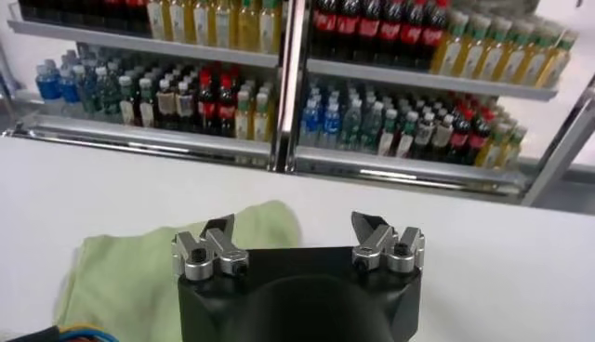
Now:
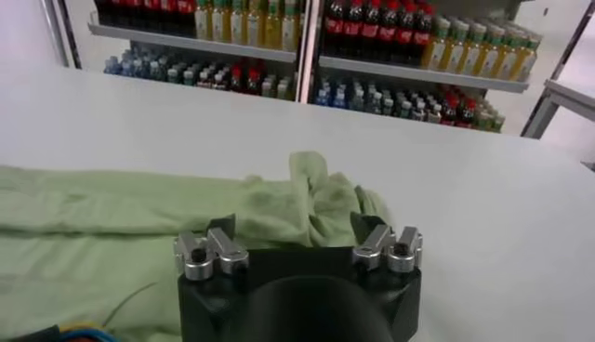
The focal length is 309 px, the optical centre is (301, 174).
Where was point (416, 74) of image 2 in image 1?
[423, 80]
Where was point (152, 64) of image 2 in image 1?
[99, 71]
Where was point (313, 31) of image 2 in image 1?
[299, 27]
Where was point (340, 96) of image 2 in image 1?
[333, 106]
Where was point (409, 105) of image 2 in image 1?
[415, 117]
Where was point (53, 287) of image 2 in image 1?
out of view
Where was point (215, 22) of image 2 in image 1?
[174, 17]
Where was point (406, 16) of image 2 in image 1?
[414, 9]
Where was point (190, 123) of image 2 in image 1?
[46, 278]
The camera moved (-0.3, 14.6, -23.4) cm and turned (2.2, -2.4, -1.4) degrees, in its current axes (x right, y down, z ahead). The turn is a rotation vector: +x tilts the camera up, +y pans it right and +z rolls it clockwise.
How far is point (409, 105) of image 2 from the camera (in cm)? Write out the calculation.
Match in image 1: (415, 117)
Lens distortion: small
Corrected for the turn = (415, 117) rotated by (-2.2, 2.4, 1.4) degrees = (430, 131)
Parallax in y = 131 - 105 = 26 px
Pixels from centre = 131 - 174 = -43 px
Depth = (focal length * move down - pixels from centre * move ahead) / parallax = (309 * 14.6 - (-43) * (-23.4)) / 26 = (4511.4 - 1006.2) / 26 = 3505.2 / 26 = 134.8 cm
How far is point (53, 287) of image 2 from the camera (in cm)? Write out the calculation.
Match in image 1: out of view, so can't triangulate
Depth ~ 20.7 cm
